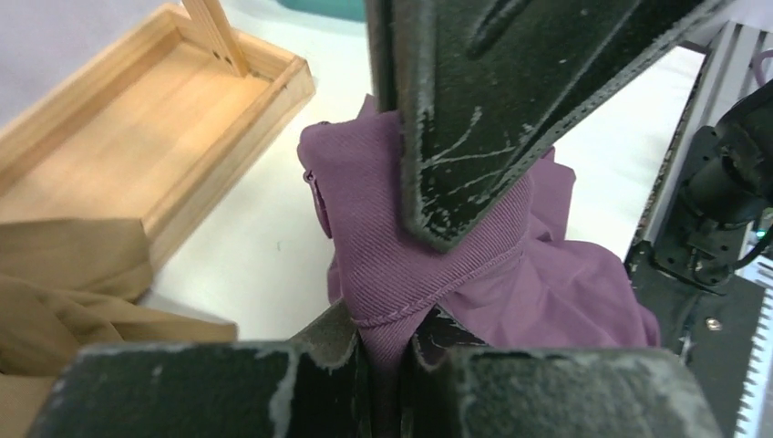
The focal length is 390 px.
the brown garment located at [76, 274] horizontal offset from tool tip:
left 10.8 inches
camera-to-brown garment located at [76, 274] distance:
13.4 inches
